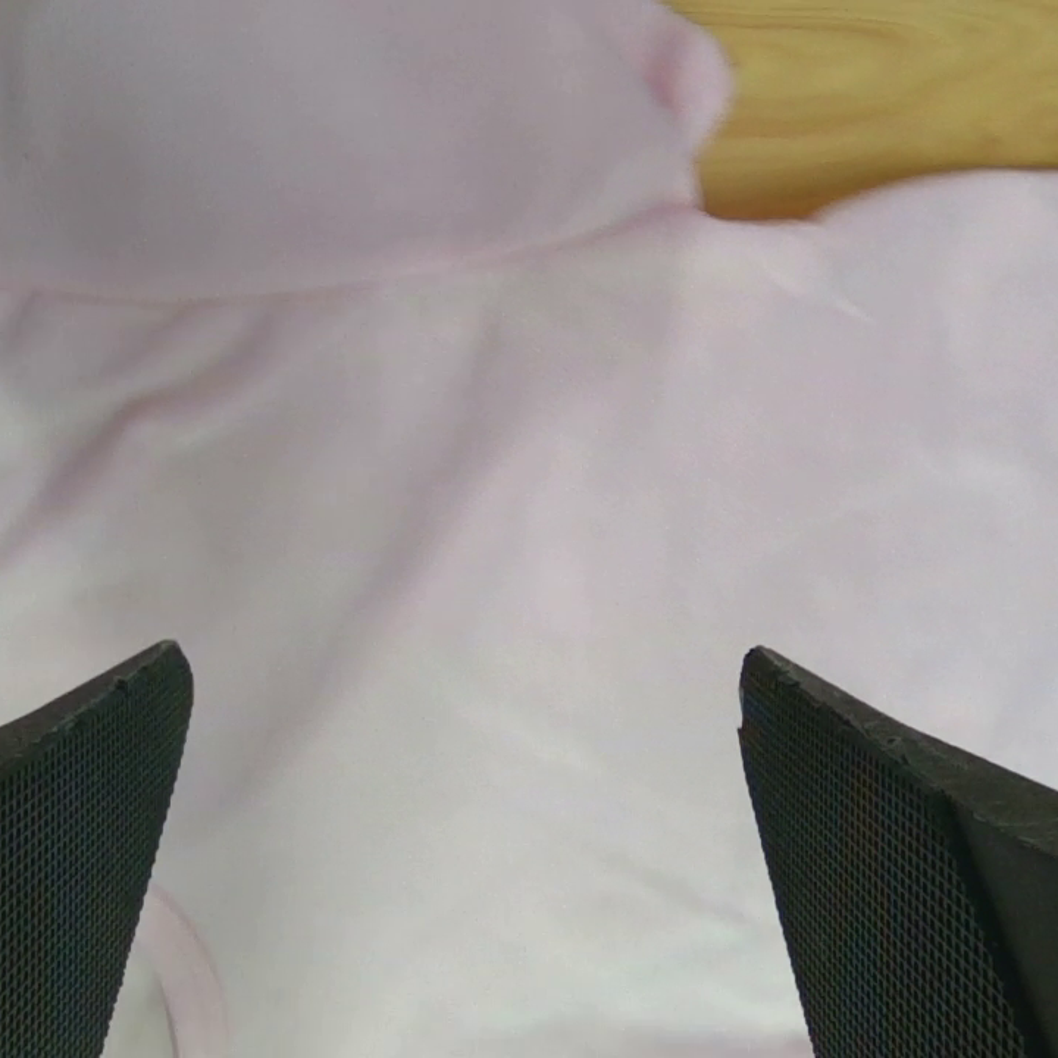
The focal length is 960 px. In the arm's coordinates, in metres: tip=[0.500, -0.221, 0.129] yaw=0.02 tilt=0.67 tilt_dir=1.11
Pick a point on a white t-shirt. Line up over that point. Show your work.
White t-shirt: pixel (353, 401)
Where the gripper would land: (326, 501)
Error right in the picture ≈ 0.007 m
Error up in the picture ≈ 0.025 m
Picture right, in the arm's axes = (cos(yaw), sin(yaw)) = (cos(0.02), sin(0.02)) = (1.000, 0.020)
Picture up, in the arm's axes = (-sin(yaw), cos(yaw)) = (-0.020, 1.000)
Move = error right · picture right + error up · picture up = 0.007 · (1.000, 0.020) + 0.025 · (-0.020, 1.000) = (0.007, 0.025) m
Target = tip + move = (0.500, -0.221) + (0.007, 0.025) = (0.507, -0.196) m
Length of the move = √(0.007² + 0.025²) = 0.026 m
Lined up before moving (within 0.02 m)? 0.026 ≥ 0.02, so no
